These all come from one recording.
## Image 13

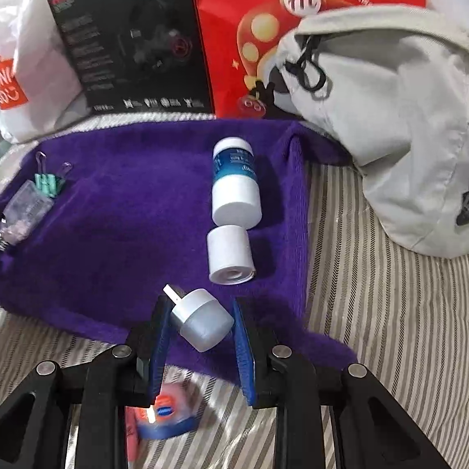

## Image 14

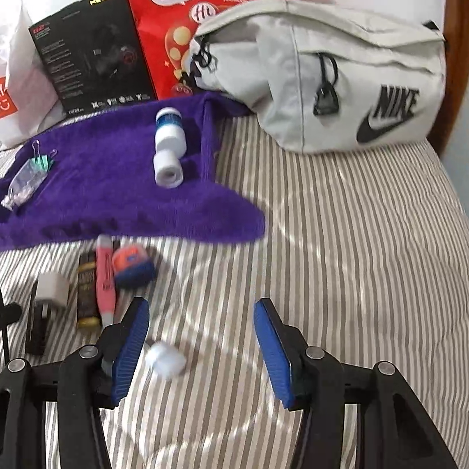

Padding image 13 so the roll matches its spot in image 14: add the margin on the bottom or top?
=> bottom
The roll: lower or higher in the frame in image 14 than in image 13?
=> higher
